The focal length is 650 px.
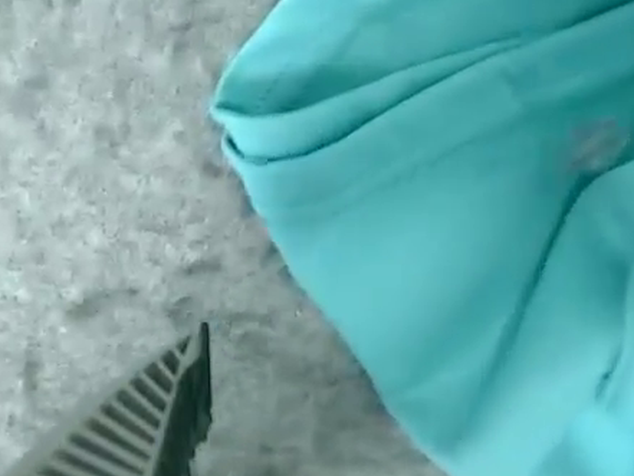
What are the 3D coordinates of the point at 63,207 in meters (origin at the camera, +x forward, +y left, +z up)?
(0.161, 0.064, 0.008)

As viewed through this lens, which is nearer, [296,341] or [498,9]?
[498,9]

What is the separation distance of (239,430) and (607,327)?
0.351ft

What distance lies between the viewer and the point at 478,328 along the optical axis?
17.7 cm

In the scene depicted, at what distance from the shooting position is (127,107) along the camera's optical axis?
0.151 meters

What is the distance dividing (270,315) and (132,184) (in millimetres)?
52

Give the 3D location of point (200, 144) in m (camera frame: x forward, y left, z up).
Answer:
(0.156, 0.028, 0.023)

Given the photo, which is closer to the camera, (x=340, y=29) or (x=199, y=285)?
(x=340, y=29)

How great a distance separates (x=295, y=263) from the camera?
162 mm

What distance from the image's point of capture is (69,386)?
0.186 m

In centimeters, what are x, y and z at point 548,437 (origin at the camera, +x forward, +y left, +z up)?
(18.6, -6.4, -5.5)

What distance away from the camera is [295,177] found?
147 mm

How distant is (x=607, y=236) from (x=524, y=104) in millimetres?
38

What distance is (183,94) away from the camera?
0.491 feet

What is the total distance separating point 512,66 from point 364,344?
79 mm

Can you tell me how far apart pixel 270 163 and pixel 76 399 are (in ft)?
0.325

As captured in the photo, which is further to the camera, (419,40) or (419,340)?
(419,340)

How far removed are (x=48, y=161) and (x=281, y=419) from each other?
0.332 feet

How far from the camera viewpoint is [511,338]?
0.178 m

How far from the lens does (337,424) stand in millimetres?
200

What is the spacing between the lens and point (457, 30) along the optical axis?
0.146 m
